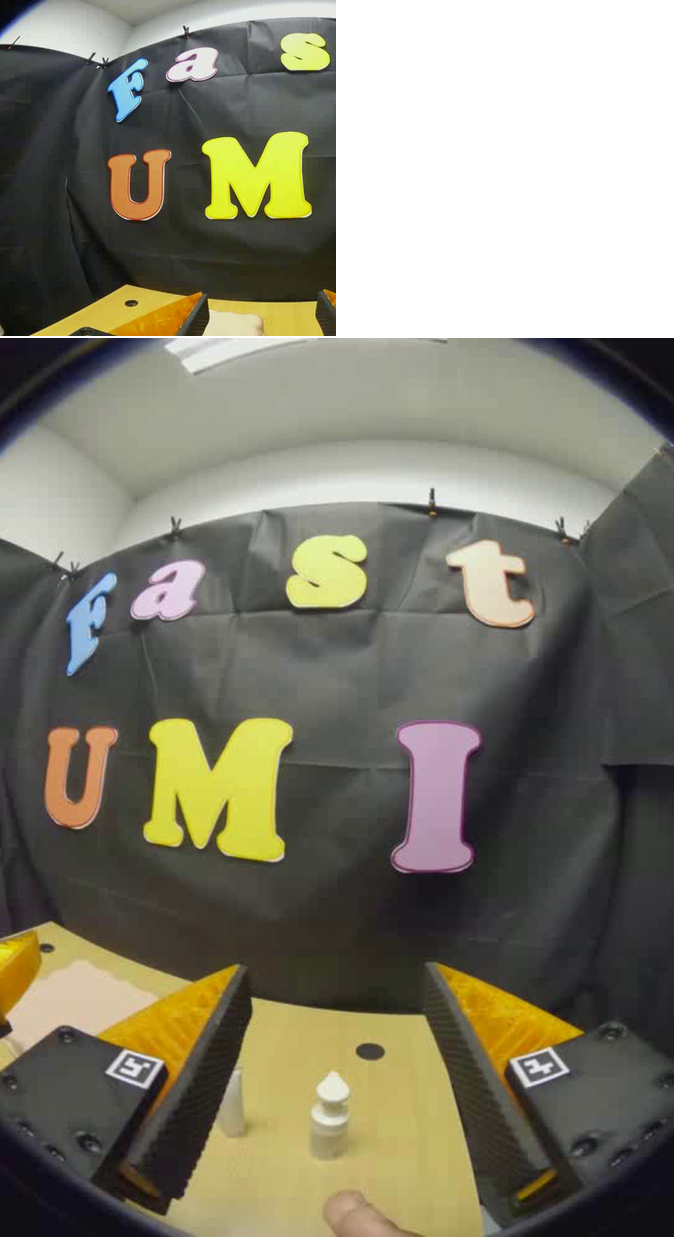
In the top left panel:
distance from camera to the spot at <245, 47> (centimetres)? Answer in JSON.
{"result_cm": 70.3}
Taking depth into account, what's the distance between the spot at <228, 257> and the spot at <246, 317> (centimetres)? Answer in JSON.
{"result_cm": 31.0}
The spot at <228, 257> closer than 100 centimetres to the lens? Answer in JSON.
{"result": true}
